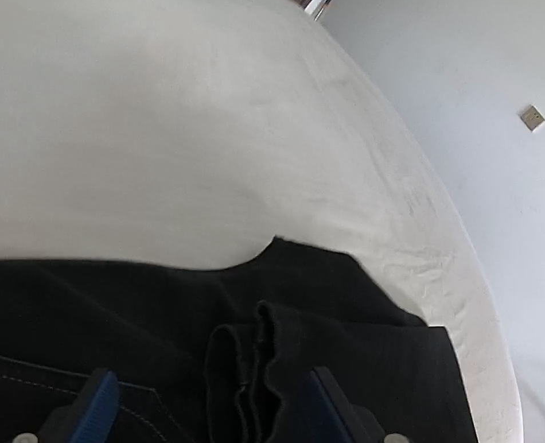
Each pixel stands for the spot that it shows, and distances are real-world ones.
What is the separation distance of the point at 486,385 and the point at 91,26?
59.3 centimetres

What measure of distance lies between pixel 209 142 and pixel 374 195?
0.21 metres

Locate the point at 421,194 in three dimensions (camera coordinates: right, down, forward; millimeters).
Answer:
(229, -47, 510)

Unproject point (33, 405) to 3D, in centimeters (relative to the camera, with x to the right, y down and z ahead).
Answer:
(-8.9, 6.8, 9.7)

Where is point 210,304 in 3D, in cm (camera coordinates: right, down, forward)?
(-3.2, 4.3, 17.8)

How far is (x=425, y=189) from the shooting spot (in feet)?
1.77

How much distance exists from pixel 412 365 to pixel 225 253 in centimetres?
16.0

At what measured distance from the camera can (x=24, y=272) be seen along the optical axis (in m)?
0.13

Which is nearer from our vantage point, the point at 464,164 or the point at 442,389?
the point at 442,389

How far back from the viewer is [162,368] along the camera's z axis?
14.2 centimetres

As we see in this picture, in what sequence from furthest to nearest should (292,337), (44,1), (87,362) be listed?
(44,1) → (292,337) → (87,362)

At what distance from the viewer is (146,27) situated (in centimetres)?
36.3

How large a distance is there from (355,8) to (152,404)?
2600 mm

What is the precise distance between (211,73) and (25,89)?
20.9 cm

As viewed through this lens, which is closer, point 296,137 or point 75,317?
point 75,317

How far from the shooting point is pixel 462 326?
35.9cm

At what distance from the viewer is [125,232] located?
0.18m

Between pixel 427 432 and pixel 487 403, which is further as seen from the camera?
pixel 487 403

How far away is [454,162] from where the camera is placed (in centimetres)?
131.3

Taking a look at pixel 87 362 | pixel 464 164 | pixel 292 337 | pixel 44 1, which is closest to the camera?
pixel 87 362

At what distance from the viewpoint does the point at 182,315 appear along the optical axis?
166mm

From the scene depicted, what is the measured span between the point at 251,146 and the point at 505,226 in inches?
46.35

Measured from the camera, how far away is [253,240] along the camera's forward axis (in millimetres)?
238
